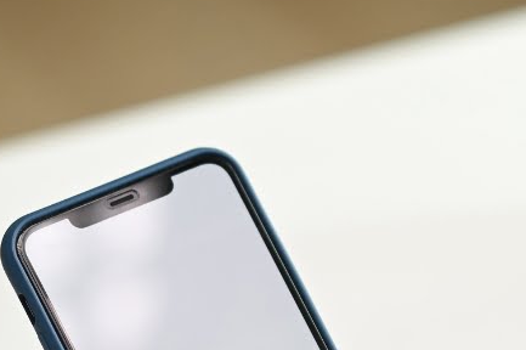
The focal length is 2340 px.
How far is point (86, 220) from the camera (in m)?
0.640
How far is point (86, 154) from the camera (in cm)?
80.5
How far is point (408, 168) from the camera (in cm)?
81.0
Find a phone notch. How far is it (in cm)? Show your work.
Position in the image: (122, 201)
Endpoints: (71, 221), (171, 181)
Apparent size = √((171 − 71)² + (221 − 181)²) = 108 px
Actual size ≈ 3.0 cm
Depth = focal length × actual size ÷ apparent size = 2340 × 3.0 ÷ 108 = 65.0 cm
